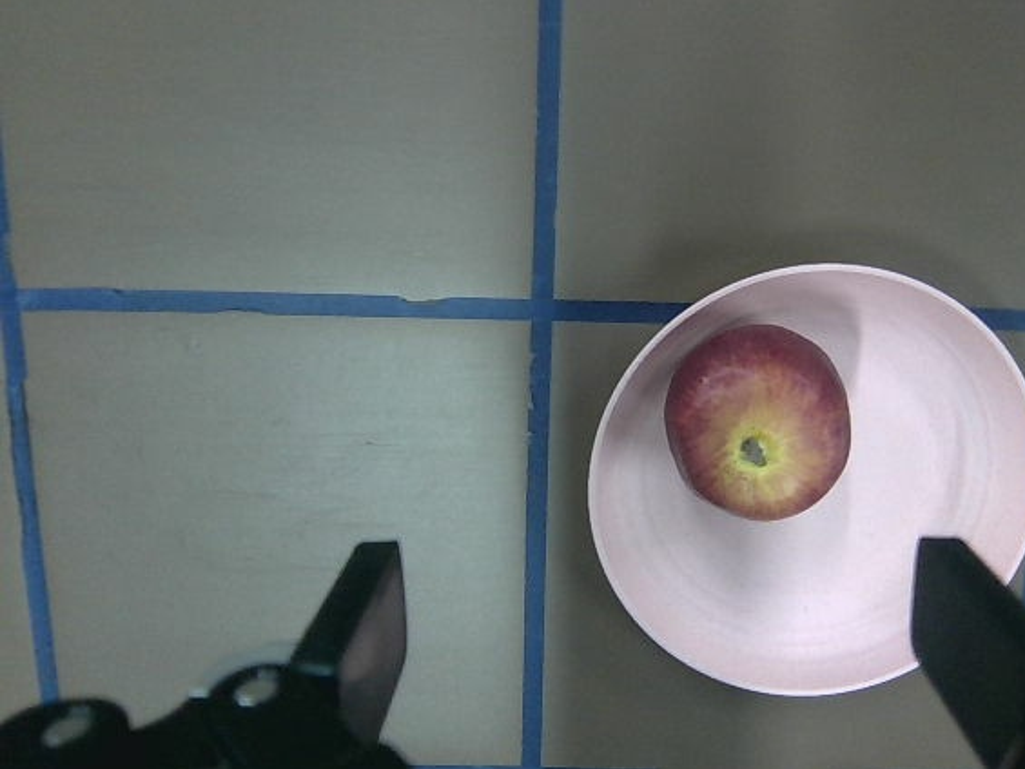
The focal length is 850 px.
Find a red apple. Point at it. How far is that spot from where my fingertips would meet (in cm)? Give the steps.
Where the fingertips would meet: pixel (656, 561), depth ~ 15.9 cm
Red apple: pixel (759, 425), depth ~ 31.8 cm
Forward = object depth - fingertip depth = 31.8 - 15.9 = 15.9 cm
Right of the fingertips ~ 5.0 cm
Down from the fingertips ~ -1.3 cm
Distance = sqrt(forward**2 + right**2 + down**2) = sqrt(15.9**2 + 5.0**2 + (-1.3)**2) = 16.7 cm
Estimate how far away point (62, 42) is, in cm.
35.6
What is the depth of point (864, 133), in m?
0.364
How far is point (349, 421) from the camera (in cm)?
39.1
